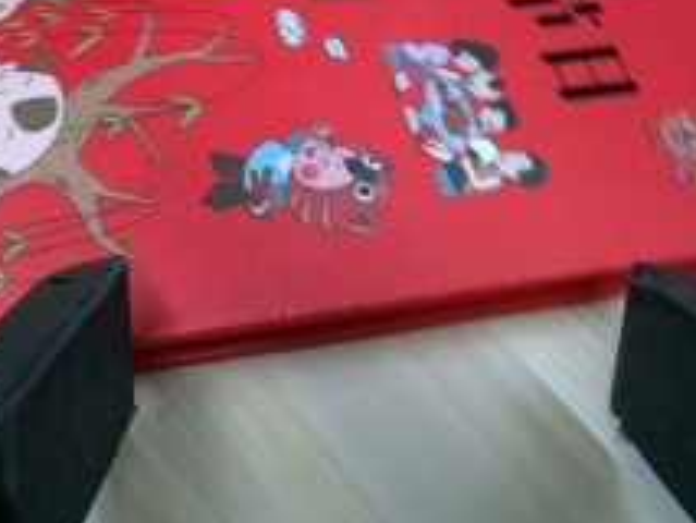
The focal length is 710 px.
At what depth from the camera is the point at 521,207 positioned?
103 mm

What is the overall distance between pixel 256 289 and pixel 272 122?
0.030 m

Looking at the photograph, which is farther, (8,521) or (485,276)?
(485,276)

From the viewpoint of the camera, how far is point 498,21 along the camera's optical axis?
0.132 m

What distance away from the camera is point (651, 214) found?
10.4 centimetres

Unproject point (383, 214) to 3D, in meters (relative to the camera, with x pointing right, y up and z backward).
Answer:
(0.005, 0.007, -0.100)

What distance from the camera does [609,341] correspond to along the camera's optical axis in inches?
4.18

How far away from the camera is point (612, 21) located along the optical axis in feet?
0.443

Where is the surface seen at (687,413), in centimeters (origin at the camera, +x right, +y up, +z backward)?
(3.7, -1.6, -7.9)

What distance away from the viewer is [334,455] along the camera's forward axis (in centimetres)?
10.6

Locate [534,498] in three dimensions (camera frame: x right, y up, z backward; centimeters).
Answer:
(2.7, -3.4, -10.5)

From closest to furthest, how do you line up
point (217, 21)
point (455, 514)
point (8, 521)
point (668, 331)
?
point (8, 521) → point (668, 331) → point (455, 514) → point (217, 21)

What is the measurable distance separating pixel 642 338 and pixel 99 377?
2.47 inches

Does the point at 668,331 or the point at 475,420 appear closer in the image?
the point at 668,331

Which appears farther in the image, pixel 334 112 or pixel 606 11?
pixel 606 11

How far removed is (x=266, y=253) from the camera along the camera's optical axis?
0.314 ft

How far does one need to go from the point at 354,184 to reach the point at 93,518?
0.197ft

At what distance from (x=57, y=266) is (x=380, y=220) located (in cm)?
4.4

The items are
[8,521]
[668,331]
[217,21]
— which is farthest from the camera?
[217,21]

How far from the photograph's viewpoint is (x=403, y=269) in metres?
0.097

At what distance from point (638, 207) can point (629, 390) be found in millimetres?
28

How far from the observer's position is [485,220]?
10.1 cm
